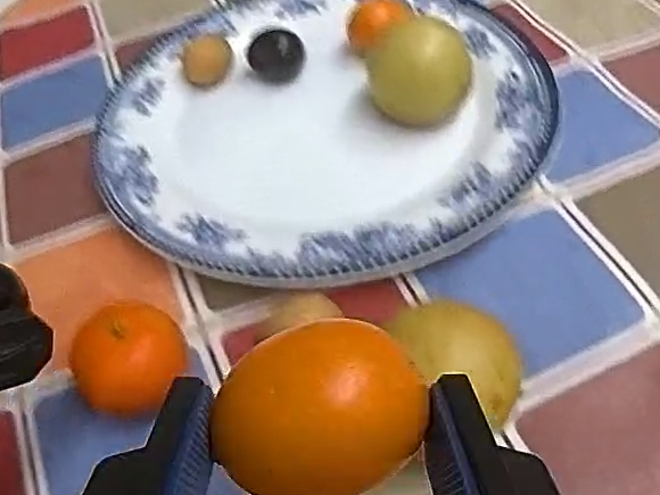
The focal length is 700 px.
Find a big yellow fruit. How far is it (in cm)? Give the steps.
Position in the image: (323, 406)
Edges: (218, 460), (414, 369)
Span in the image = sqrt((414 - 218)**2 + (460 - 369)**2) = 216 px
True span ~ 3.6 cm
Depth = focal length * true span / span in the image = 700 * 3.6 / 216 = 11.7 cm
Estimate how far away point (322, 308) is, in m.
0.228
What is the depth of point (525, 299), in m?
0.249
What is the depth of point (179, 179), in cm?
30.5
